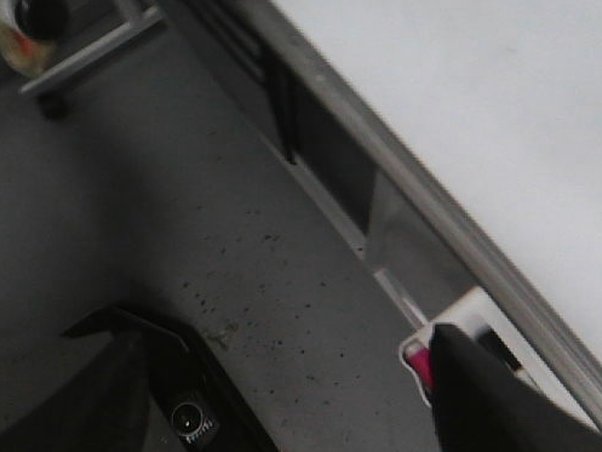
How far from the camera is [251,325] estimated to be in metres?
1.098

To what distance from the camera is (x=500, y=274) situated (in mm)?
280

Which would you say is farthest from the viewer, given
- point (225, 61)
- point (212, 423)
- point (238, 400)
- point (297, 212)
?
point (297, 212)

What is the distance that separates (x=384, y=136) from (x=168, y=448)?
664 millimetres

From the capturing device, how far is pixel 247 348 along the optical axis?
3.560 ft

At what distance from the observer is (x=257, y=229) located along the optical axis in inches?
45.47

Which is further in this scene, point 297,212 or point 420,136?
point 297,212

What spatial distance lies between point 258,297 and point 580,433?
41.28 inches

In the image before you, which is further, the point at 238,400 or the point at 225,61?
the point at 238,400

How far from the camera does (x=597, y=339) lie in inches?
10.27

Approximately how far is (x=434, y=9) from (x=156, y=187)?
0.988 meters

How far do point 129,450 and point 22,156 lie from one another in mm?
1271

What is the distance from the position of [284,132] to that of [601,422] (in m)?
0.448

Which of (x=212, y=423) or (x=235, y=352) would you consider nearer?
(x=212, y=423)

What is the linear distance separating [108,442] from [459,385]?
0.177ft

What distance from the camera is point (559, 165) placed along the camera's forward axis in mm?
252

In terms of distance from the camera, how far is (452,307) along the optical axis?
0.421 metres

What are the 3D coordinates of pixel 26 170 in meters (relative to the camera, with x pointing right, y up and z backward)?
(-0.567, 0.115, -1.217)

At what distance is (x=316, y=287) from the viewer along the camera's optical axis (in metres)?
1.112

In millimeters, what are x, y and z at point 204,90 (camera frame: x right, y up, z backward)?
(-206, 288, -1248)

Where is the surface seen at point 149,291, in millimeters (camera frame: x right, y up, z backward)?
(-288, -124, -1129)

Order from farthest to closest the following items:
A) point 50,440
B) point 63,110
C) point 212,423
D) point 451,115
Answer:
point 63,110, point 212,423, point 451,115, point 50,440

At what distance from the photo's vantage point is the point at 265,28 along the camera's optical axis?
335mm
